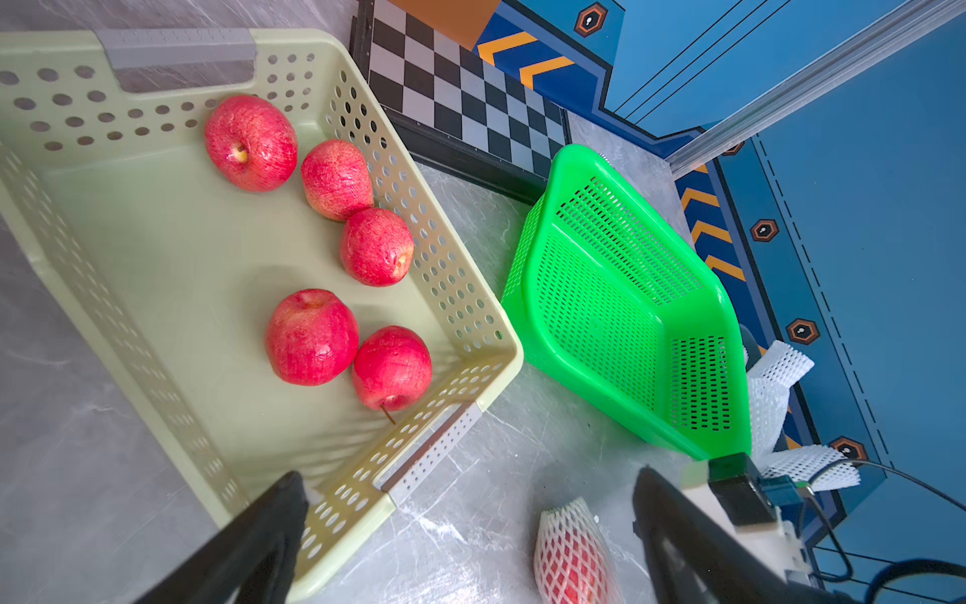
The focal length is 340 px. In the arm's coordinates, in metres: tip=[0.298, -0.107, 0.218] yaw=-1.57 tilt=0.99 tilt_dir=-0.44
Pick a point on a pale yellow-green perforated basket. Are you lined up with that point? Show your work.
Pale yellow-green perforated basket: at (169, 258)
Where the gripper would land, going straight down: (327, 461)
Offset right in the image ~ -0.123 m
Offset up in the image ~ 0.124 m
Image right, in the arm's axes = (cos(yaw), sin(yaw)) = (cos(-1.57), sin(-1.57)) = (0.001, -1.000)
Image up, in the arm's axes = (-sin(yaw), cos(yaw)) = (1.000, 0.001)
Move = offset right * image right + offset up * image up = -0.123 * (0.001, -1.000) + 0.124 * (1.000, 0.001) = (0.124, 0.123) m
New position = tip + move = (0.298, -0.107) + (0.124, 0.123) = (0.422, 0.016) m
Length of the move = sqrt(0.124**2 + 0.123**2) = 0.175 m
Lined up (within 0.02 m)? 0.175 >= 0.02, so no
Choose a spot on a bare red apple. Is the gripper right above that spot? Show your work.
Bare red apple: at (313, 328)
Where the gripper would land, going straight down: (327, 461)
Offset right in the image ~ -0.031 m
Offset up in the image ~ 0.076 m
Image right, in the arm's axes = (cos(yaw), sin(yaw)) = (cos(-1.57), sin(-1.57)) = (0.001, -1.000)
Image up, in the arm's axes = (-sin(yaw), cos(yaw)) = (1.000, 0.001)
Move = offset right * image right + offset up * image up = -0.031 * (0.001, -1.000) + 0.076 * (1.000, 0.001) = (0.076, 0.031) m
New position = tip + move = (0.298, -0.107) + (0.076, 0.031) = (0.374, -0.076) m
Length of the move = sqrt(0.076**2 + 0.031**2) = 0.082 m
Lined up (within 0.02 m)? 0.082 >= 0.02, so no
